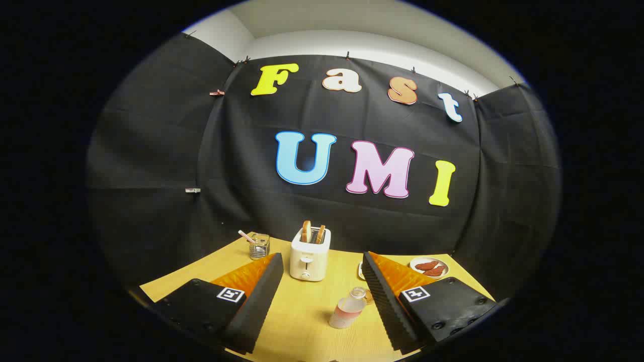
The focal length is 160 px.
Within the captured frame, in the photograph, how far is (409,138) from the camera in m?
0.812

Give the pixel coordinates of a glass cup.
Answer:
(259, 246)

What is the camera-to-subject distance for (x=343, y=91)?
81.5 cm

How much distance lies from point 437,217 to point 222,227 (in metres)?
1.297

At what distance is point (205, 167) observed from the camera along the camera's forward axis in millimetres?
768

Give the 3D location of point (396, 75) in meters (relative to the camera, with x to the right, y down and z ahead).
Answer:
(0.490, -0.891, 0.798)

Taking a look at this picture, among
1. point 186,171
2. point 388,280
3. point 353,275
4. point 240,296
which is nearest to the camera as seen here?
point 240,296

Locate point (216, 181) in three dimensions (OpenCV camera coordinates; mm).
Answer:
(-628, -42, 796)

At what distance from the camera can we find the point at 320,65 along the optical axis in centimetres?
81.3

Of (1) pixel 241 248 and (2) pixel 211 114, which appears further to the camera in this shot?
(2) pixel 211 114

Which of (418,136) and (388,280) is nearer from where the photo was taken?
(388,280)

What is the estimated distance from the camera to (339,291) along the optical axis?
1.410 feet

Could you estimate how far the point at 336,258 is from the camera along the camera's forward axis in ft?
2.222

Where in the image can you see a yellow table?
(302, 311)

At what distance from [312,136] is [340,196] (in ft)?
1.263

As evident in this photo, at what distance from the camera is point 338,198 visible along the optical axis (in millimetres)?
824

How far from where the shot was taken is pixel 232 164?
80.3 cm

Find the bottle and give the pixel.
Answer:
[347,311]

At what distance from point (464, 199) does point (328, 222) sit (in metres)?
0.924

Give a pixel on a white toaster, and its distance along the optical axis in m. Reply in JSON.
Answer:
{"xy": [309, 259], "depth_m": 0.444}

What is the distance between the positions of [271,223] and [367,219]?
19.65 inches
